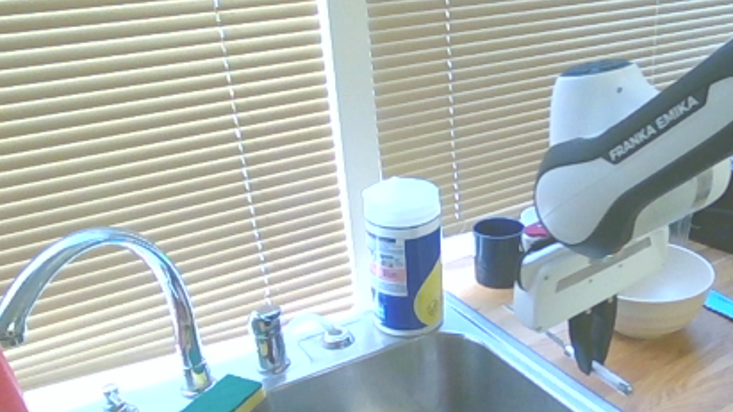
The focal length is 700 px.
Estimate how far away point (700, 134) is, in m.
0.46
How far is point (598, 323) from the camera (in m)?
0.78
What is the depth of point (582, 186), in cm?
53.4
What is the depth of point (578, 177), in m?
0.54
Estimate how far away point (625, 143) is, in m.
0.50
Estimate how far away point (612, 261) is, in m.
0.74
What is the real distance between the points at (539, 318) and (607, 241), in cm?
18.0
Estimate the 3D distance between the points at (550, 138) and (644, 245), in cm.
18.1
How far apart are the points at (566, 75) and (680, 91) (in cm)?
19.2
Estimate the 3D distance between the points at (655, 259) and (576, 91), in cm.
24.2
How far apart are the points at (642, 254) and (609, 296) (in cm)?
5.9
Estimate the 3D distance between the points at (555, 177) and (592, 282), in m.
0.21
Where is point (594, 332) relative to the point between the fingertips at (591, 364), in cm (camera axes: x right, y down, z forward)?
-0.4, -4.2, -3.5
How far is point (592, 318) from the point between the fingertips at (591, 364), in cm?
7.4
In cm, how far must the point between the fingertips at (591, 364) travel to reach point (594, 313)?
8.0
